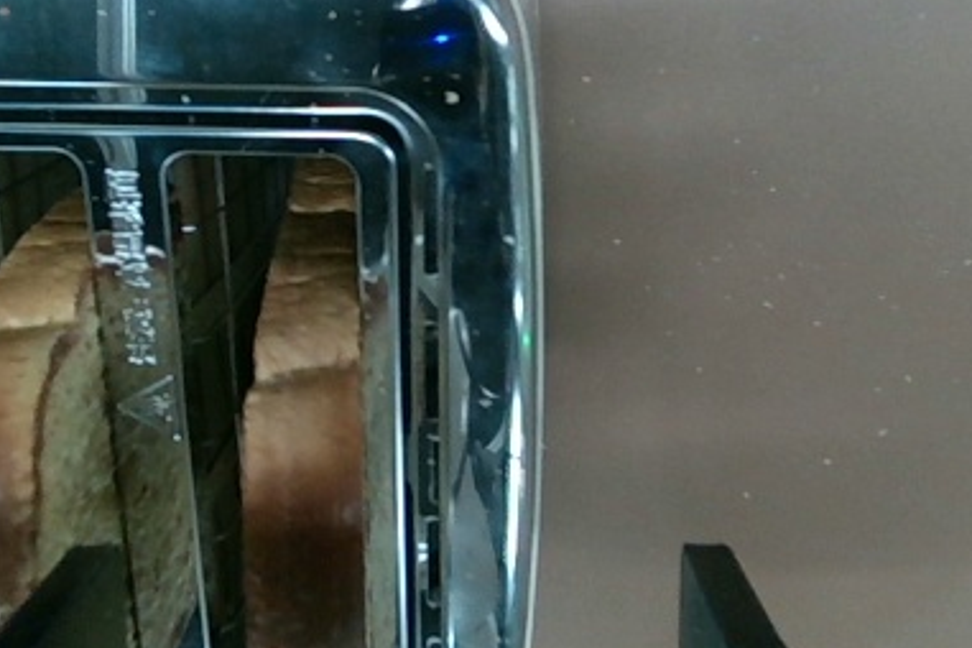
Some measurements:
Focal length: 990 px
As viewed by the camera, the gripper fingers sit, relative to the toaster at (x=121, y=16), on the right.
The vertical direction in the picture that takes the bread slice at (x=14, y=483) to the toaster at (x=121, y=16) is up.
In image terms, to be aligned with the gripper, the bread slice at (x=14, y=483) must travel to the right.
